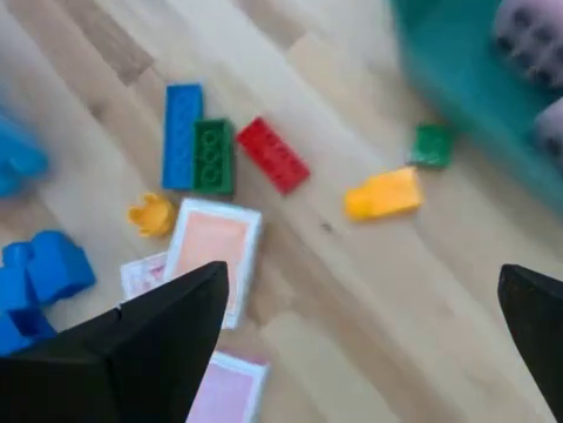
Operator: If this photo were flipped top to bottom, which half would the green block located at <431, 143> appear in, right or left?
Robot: Right.
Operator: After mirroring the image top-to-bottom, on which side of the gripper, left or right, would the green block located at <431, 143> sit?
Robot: Right.
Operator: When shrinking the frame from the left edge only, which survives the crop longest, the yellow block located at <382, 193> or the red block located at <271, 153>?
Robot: The yellow block.
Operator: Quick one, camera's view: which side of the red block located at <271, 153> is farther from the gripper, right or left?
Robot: Left.
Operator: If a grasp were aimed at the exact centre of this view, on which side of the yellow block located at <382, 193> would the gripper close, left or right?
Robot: Left.
